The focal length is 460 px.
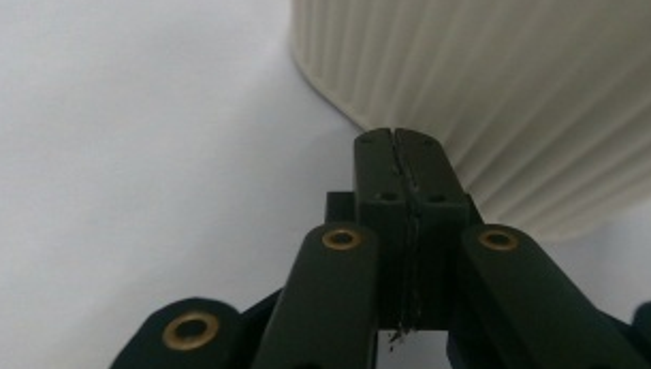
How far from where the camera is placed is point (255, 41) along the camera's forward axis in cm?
12.9

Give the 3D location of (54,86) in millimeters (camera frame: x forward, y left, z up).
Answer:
(121, 67, 25)

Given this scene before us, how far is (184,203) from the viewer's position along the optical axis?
11.1 centimetres

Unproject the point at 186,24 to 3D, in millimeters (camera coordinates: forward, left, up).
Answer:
(130, 38, 44)

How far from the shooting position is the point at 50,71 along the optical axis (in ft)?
0.400

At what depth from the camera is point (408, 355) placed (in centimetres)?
10.1

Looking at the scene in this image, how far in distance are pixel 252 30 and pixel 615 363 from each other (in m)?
0.116

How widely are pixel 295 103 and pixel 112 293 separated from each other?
0.062 meters

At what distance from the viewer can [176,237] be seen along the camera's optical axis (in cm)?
10.8

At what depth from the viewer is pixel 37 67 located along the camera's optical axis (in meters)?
0.122

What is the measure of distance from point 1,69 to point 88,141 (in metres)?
0.031

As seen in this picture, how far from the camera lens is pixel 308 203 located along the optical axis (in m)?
0.113

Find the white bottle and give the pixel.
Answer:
(551, 56)

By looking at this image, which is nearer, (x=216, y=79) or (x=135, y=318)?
(x=135, y=318)

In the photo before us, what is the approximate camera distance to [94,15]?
12.9cm
